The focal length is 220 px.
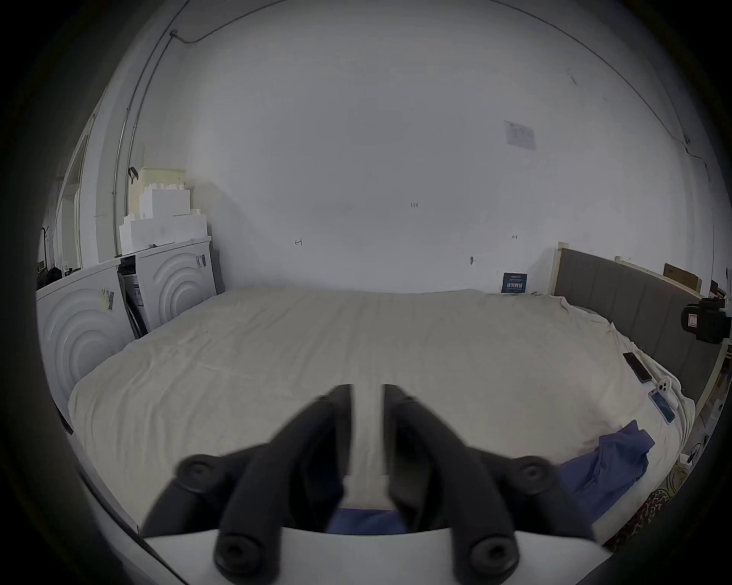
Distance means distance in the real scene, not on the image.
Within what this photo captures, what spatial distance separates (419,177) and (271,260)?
97.9 cm

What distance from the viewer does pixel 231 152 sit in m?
1.036

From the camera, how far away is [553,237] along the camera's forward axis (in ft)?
3.265

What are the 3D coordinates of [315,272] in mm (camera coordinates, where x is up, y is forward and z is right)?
(120, 1226, -296)

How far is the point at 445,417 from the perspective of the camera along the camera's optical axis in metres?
0.364

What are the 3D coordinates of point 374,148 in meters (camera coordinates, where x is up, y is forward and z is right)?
(0.767, 0.981, 0.044)

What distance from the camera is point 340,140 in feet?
3.214

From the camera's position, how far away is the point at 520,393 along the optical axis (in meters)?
0.389

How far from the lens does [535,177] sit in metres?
0.904

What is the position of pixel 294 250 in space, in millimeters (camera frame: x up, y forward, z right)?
(251, 1203, -423)

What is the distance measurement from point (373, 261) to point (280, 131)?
0.979 metres

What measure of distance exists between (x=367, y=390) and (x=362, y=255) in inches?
32.89

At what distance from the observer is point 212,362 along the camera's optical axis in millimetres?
494

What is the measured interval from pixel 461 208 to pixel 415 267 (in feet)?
1.353

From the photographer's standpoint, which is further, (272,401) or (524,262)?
(524,262)

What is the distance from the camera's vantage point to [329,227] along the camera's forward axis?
1142 millimetres

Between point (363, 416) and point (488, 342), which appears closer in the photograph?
point (363, 416)

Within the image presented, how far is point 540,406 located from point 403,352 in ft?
1.279

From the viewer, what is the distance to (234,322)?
0.737m

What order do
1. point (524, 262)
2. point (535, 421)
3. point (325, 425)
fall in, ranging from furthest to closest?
point (524, 262) → point (535, 421) → point (325, 425)

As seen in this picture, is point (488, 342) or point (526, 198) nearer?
point (488, 342)

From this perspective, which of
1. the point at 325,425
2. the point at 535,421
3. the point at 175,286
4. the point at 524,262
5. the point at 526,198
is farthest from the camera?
the point at 524,262

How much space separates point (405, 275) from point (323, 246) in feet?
1.574
